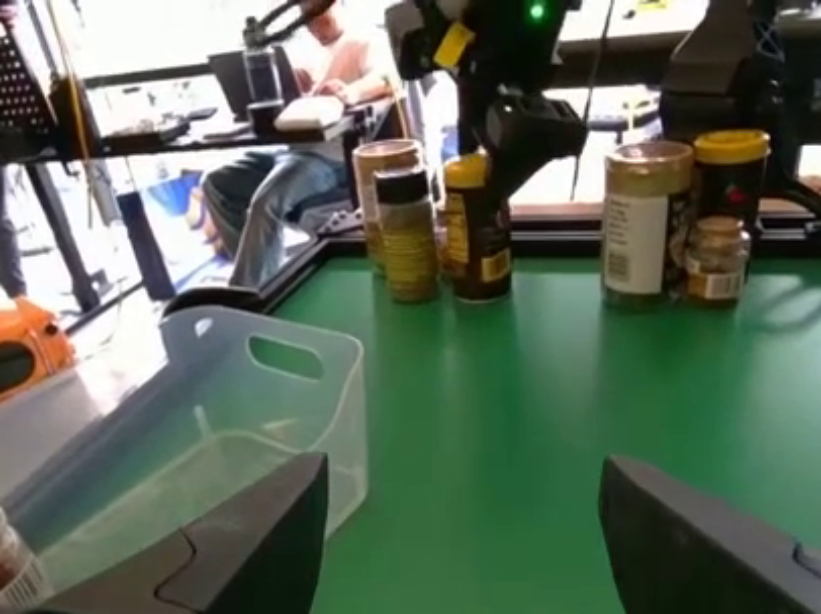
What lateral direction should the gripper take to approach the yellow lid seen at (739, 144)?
right

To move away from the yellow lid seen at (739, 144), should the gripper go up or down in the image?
down

